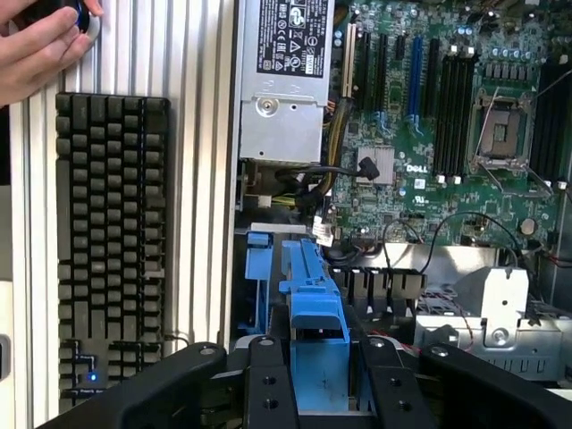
[request] Say which is nearer to the lens: the disk at pixel (315, 313) or the keyboard at pixel (112, 232).
[reply] The disk.
[request] I need the actual distance from the keyboard at pixel (112, 232) to the disk at pixel (315, 313), not the on-screen one.
[reply] ~35.2 cm.
[request] Does the spot at pixel (332, 220) appear deeper in the image than the spot at pixel (555, 414)?
[reply] Yes.
[request] Estimate depth: the spot at pixel (46, 403).
[reply] ~45.0 cm.
[request] Order the spot at pixel (309, 126) and the spot at pixel (375, 138) by distance to the camera: which is closest?
[reply] The spot at pixel (309, 126).
